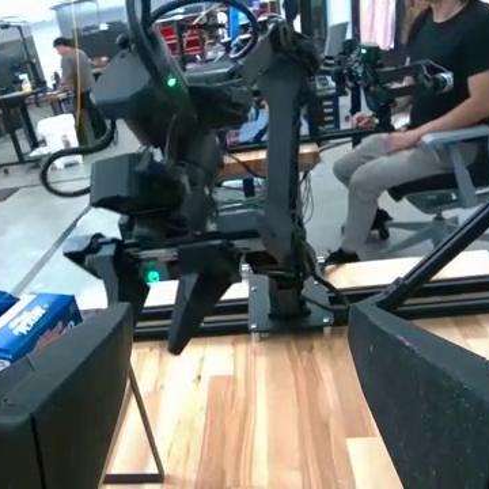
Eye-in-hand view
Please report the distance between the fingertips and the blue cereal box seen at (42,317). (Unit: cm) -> Around 24.0 cm
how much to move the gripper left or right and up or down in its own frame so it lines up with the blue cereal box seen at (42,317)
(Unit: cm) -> 12.7 cm left; 9.7 cm down
